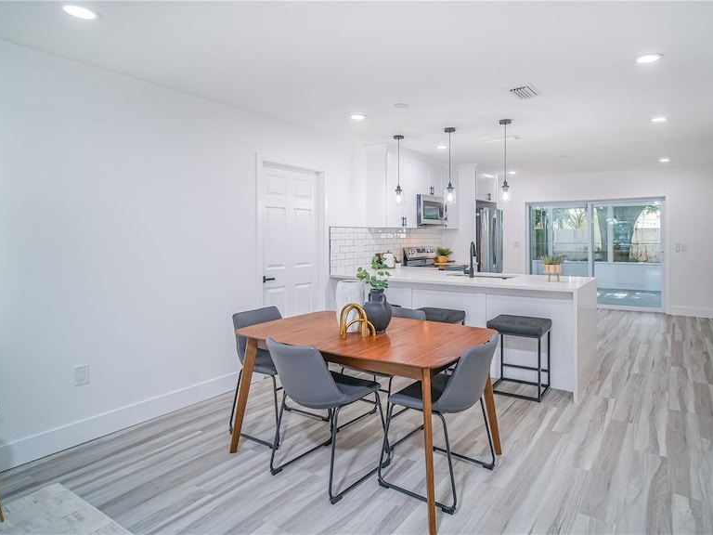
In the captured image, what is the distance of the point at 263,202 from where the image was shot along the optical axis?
4374 millimetres

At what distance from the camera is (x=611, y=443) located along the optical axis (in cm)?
286

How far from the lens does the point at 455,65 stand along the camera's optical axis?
299 centimetres

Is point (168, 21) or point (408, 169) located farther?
point (408, 169)

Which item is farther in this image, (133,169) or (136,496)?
(133,169)

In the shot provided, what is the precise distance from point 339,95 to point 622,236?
623 centimetres

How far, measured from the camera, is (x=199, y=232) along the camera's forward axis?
382cm

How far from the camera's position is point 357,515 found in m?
2.22

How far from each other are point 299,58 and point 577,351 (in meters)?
2.97

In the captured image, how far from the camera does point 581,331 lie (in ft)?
12.4

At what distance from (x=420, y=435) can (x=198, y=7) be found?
9.00 feet

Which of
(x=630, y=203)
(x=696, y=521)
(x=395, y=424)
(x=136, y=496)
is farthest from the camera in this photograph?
(x=630, y=203)

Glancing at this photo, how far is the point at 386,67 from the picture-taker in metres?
3.05

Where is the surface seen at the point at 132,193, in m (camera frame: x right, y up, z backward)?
(-1.56, 0.52, -3.38)

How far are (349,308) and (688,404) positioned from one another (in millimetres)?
2775

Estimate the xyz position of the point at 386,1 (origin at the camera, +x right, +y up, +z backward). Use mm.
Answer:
(146, 1256, -2218)

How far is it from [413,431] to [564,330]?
1.67 m

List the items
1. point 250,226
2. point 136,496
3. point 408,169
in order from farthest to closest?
point 408,169
point 250,226
point 136,496

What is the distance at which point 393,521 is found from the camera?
7.09 ft

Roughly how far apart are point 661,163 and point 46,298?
7781mm

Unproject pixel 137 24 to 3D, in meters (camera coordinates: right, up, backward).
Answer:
(-1.14, 1.28, -2.54)

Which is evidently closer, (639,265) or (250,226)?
(250,226)

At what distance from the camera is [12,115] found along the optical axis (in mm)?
2818
